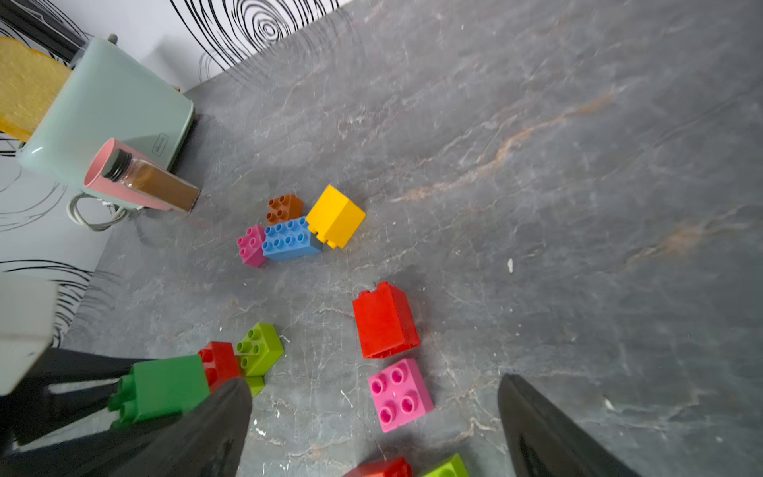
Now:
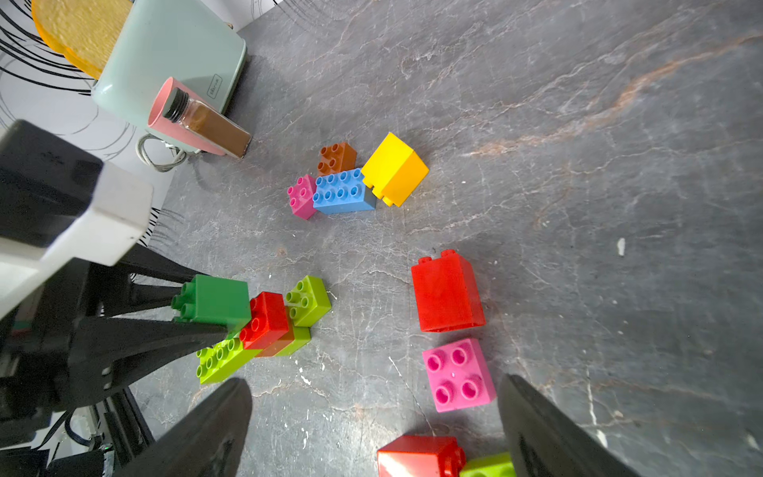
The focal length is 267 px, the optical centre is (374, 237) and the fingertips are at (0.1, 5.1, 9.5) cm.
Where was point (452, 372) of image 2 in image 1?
[393, 391]
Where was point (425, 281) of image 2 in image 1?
[364, 312]
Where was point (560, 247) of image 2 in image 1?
[470, 271]
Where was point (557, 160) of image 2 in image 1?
[461, 201]
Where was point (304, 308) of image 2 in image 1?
[256, 355]
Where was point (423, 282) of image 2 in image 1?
[363, 313]
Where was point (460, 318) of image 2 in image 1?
[397, 341]
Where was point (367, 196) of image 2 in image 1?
[313, 241]
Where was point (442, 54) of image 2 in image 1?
[370, 119]
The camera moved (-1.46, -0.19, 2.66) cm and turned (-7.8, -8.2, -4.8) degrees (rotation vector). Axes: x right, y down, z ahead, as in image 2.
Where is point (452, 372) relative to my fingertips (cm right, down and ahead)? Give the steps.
In image 1: (393, 391)
Lens distortion: small
Without the rotation = (393, 391) rotated by (7.8, 8.2, 4.8) degrees = (419, 350)
Disparity in x = 419 - 452 = -33 px
Pixels from centre = 419 - 374 = 45 px
Depth = (focal length * move right - pixels from centre * move ahead) / disparity = (267 * (-1.46) - 45 * 2.66) / (-33) = (-389.82 - 119.7) / (-33) = -509.52 / (-33) = 15.4 cm
Right of the camera ≈ 4.6 cm
Down from the camera ≈ 7.3 cm
From the fingertips = (right, down, depth) - fingertips = (4.6, 7.3, 15.4) - (0.1, 5.1, 9.5) = (4.5, 2.2, 5.9) cm
If I closed now, would that point be between the fingertips? no
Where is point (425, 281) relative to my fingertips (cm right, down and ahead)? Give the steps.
In image 1: (364, 312)
Lens distortion: small
Without the rotation = (364, 312) rotated by (7.8, 8.2, 4.8) degrees = (397, 275)
Disparity in x = 397 - 425 = -28 px
Pixels from centre = 397 - 374 = 23 px
Depth = (focal length * move right - pixels from centre * move ahead) / disparity = (267 * (-1.46) - 23 * 2.66) / (-28) = (-389.82 - 61.18) / (-28) = -451 / (-28) = 16.1 cm
Right of the camera ≈ 3.1 cm
Down from the camera ≈ 2.5 cm
From the fingertips = (right, down, depth) - fingertips = (3.1, 2.5, 16.1) - (0.1, 5.1, 9.5) = (3.0, -2.6, 6.6) cm
If I closed now, would that point be between the fingertips? no
